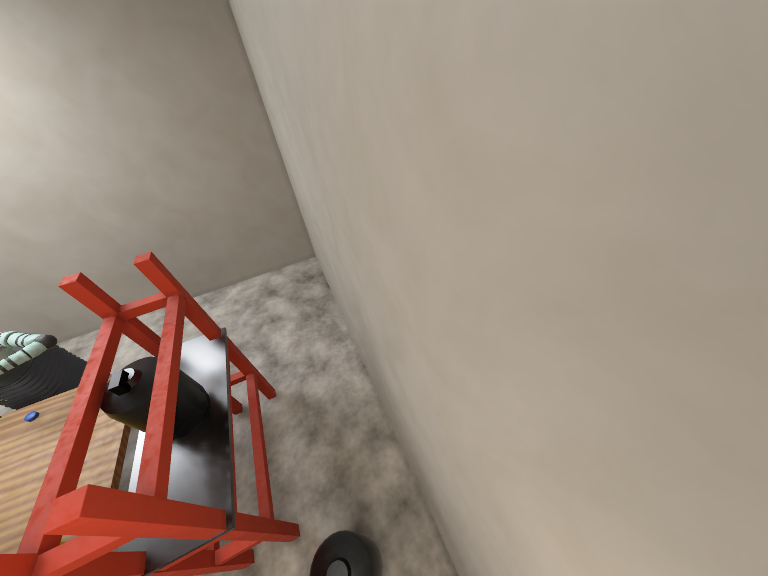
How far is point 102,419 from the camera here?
1594 millimetres

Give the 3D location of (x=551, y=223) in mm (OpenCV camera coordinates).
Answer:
(124, -48, 200)

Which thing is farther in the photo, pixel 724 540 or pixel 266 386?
pixel 266 386

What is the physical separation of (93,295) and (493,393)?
1.798 metres

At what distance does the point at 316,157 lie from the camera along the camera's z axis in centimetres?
99.8

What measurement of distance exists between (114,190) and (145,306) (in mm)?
1878

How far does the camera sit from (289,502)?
76.20 inches

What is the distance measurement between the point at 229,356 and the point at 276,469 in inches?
38.00

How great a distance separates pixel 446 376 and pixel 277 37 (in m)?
1.138

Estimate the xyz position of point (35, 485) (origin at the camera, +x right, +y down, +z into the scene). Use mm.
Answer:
(-1784, 1011, 1384)

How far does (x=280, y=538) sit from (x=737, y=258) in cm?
223.6

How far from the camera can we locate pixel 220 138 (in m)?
2.562

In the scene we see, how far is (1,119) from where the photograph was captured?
1.966m

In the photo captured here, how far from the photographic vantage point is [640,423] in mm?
192

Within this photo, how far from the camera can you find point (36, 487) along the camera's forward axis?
137.7 centimetres

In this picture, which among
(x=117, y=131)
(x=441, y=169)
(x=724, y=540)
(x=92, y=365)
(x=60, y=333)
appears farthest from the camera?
(x=60, y=333)

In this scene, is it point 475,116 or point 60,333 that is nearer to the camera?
point 475,116

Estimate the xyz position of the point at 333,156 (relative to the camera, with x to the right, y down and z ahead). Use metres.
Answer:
(-0.140, -0.364, 0.749)

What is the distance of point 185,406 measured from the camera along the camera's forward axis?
50.68 inches

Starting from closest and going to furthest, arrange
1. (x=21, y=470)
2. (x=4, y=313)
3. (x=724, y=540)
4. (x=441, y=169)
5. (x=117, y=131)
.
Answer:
(x=724, y=540)
(x=441, y=169)
(x=21, y=470)
(x=117, y=131)
(x=4, y=313)

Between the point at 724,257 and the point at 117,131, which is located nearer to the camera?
the point at 724,257

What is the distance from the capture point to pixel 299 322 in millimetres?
3060

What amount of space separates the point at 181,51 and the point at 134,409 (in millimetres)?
2617
